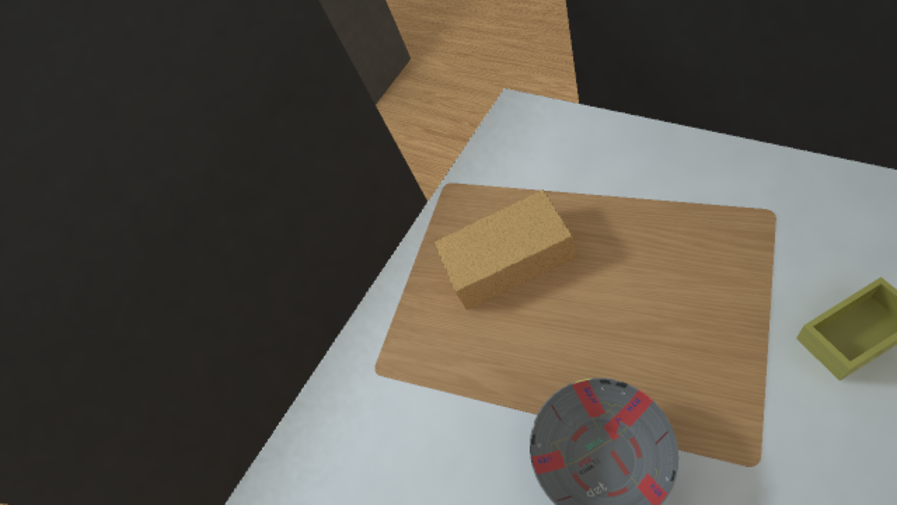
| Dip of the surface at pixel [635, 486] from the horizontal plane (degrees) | 50 |
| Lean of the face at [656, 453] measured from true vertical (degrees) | 37 |
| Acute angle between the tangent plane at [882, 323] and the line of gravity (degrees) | 90 |
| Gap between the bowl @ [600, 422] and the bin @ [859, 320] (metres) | 0.167 |
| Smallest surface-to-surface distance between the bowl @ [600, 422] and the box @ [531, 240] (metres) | 0.156 |
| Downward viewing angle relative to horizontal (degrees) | 55 |
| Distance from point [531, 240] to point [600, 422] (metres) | 0.214 |
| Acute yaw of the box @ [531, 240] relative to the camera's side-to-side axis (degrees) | 20 |
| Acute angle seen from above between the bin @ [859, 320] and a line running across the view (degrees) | 27 |
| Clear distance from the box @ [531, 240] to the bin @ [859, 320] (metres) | 0.242 |
